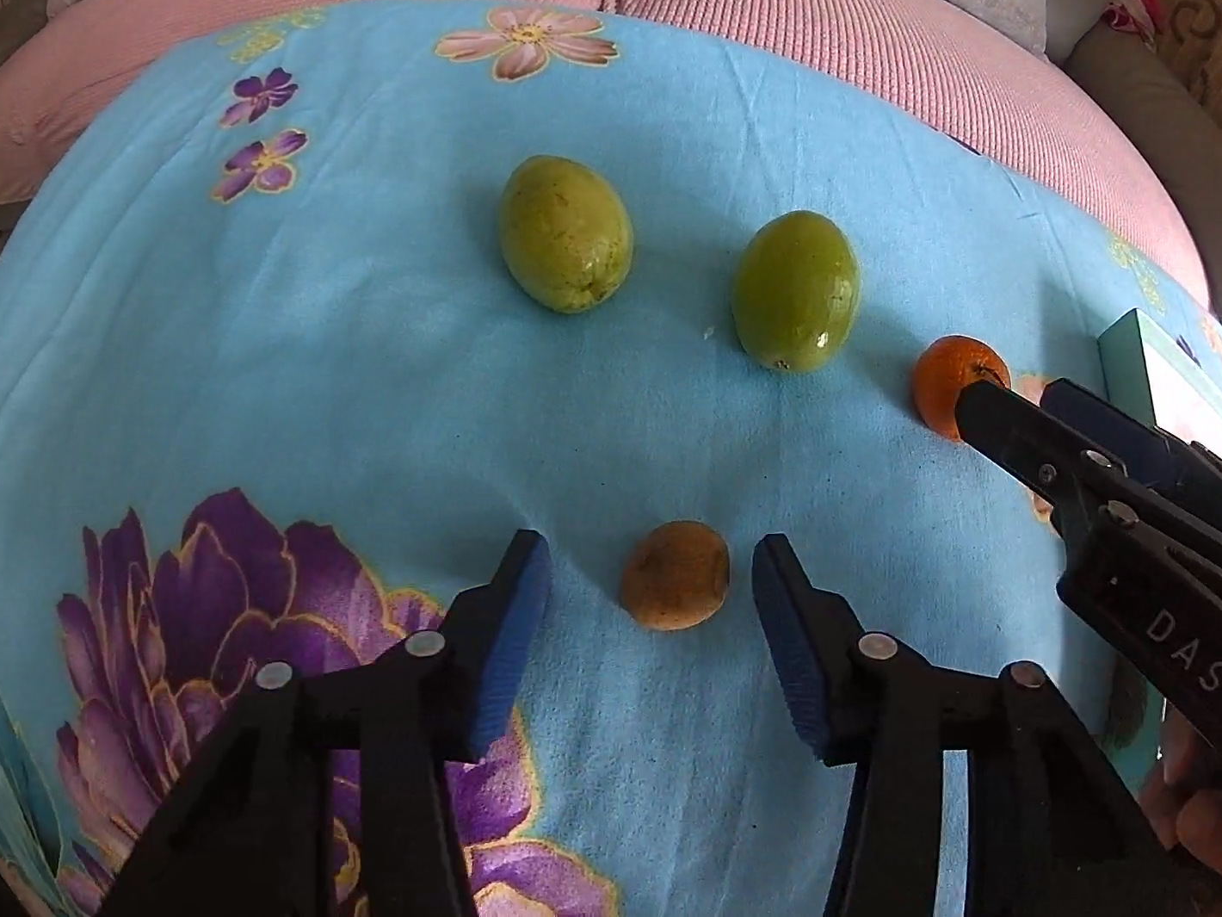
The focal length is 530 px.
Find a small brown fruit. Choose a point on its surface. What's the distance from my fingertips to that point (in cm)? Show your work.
Where the fingertips would meet: at (645, 542), depth ≈ 13.1 cm
Small brown fruit: at (677, 569), depth ≈ 10.9 cm
Forward = object depth − fingertip depth = 10.9 − 13.1 = -2.2 cm
Right of the fingertips ≈ 0.7 cm
Down from the fingertips ≈ 0.0 cm
Straight-line distance = √(forward² + right² + down²) = √((-2.2)² + 0.7² + 0.0²) = 2.3 cm
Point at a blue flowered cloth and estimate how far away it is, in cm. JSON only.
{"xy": [261, 401], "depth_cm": 11.9}
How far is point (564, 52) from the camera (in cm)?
20.8
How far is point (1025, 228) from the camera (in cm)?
22.7
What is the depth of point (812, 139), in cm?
21.1
